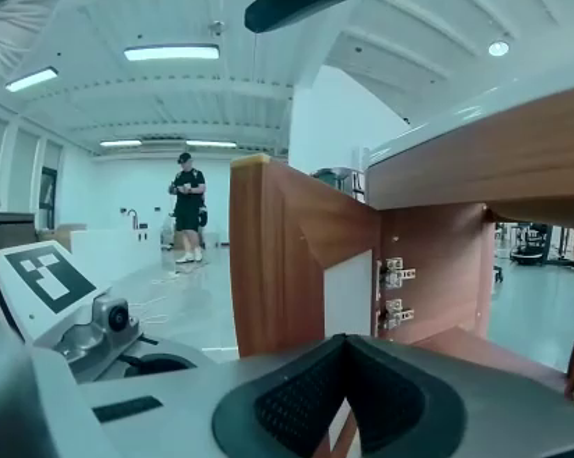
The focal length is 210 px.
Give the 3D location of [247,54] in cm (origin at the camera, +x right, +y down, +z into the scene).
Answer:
(-68.2, -237.3, 250.3)

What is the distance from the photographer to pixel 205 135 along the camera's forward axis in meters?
5.093

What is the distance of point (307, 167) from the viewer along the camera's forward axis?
9.588 feet

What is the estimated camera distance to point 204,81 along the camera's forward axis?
3.086 m

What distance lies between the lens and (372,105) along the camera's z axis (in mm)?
3811

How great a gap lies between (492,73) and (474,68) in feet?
2.327

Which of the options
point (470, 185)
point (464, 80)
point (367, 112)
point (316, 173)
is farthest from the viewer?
point (464, 80)

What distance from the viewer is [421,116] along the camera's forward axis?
22.072 ft

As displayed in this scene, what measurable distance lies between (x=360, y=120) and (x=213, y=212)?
4.463 metres

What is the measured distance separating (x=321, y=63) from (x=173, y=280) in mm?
3231

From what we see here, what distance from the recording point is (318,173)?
2597 mm

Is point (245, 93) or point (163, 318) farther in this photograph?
point (245, 93)

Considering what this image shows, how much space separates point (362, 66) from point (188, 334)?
8143mm

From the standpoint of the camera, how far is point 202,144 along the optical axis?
5.035 meters

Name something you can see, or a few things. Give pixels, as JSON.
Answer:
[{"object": "worktop", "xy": [559, 73]}]

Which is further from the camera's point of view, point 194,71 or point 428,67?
point 428,67

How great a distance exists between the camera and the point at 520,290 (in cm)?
78.1

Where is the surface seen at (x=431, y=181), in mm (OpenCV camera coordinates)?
(160, -56, 197)
